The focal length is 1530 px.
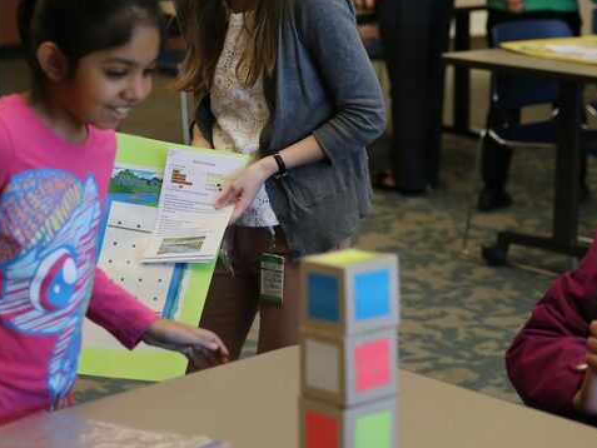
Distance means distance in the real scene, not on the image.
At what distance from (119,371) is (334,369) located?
3.48ft

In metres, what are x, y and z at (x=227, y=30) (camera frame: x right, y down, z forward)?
(-0.13, -0.35, 2.79)

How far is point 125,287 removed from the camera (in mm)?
2508

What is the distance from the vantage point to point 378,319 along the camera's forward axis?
153 centimetres

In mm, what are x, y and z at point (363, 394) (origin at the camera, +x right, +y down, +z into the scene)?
(65, 170, 1522)

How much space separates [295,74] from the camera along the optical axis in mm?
2717

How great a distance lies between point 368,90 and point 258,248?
358mm

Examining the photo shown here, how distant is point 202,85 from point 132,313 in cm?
70

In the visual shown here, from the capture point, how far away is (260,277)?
2.80m

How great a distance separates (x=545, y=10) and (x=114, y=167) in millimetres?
4098

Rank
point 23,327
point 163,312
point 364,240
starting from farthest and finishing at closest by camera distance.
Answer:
1. point 364,240
2. point 163,312
3. point 23,327

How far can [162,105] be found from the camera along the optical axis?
8.69 m

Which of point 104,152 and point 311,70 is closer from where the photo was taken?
point 104,152

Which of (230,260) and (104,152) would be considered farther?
(230,260)

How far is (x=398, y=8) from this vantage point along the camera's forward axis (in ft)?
21.0

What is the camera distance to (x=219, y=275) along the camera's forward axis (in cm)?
286

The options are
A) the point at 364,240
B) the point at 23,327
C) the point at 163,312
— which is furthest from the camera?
the point at 364,240

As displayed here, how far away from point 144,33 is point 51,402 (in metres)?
0.53

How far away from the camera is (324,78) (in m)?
2.73

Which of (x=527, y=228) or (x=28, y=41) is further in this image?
(x=527, y=228)

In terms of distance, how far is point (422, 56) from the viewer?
6525 millimetres

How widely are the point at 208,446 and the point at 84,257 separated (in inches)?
14.1

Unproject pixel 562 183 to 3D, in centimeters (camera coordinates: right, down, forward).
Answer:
(92, -14, 529)
